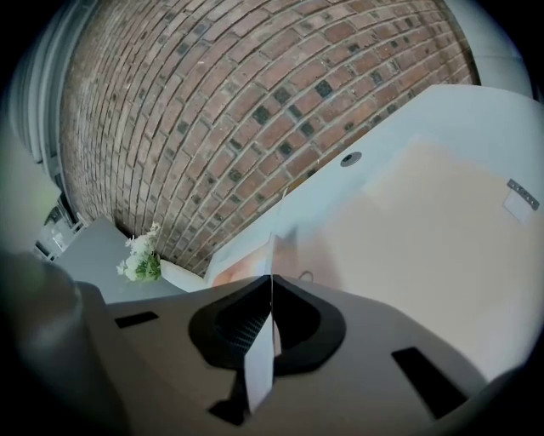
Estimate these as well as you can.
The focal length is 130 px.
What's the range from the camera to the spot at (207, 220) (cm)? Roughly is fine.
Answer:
Around 52 centimetres
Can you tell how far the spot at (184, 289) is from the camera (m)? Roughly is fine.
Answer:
Around 0.37 metres
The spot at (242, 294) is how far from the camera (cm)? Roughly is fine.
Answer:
Around 7 centimetres
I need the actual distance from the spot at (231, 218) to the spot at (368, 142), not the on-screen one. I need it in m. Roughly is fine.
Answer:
Around 0.53 metres
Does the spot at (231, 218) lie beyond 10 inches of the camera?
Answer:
Yep
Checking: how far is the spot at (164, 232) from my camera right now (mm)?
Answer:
Around 592 millimetres
